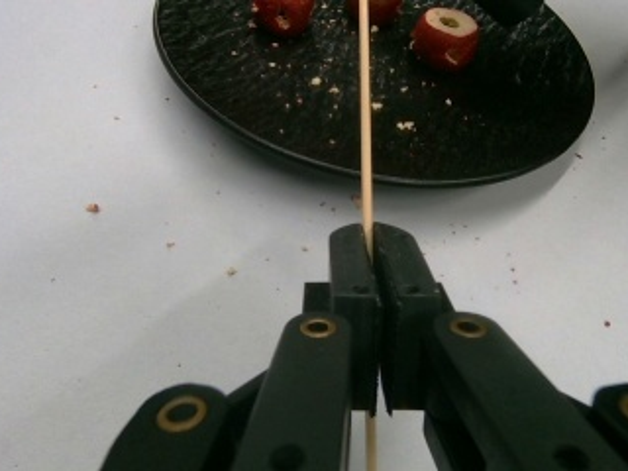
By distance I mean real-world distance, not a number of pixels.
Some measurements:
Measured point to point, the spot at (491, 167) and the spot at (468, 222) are 24 millimeters apart.
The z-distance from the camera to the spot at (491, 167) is 157 millimeters.
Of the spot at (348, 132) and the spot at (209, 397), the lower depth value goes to the spot at (209, 397).
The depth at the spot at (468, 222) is 169 millimeters.
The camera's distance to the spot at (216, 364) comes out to 129 millimeters.
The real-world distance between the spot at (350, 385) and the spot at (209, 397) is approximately 20 millimeters.
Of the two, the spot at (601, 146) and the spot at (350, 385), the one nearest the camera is the spot at (350, 385).
